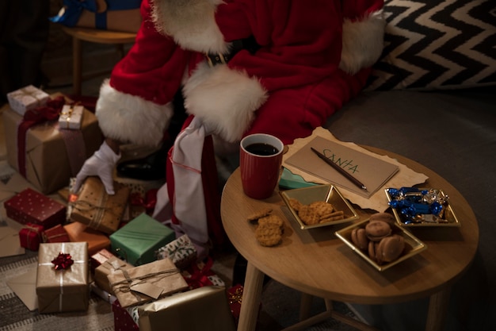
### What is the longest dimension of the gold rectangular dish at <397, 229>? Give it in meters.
I make the gold rectangular dish at <397, 229> about 0.16 metres.

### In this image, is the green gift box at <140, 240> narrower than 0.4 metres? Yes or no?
yes

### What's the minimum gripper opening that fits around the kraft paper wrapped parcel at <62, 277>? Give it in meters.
Just about 0.12 metres.

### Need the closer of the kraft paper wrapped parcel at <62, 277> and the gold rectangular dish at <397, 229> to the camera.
That's the gold rectangular dish.

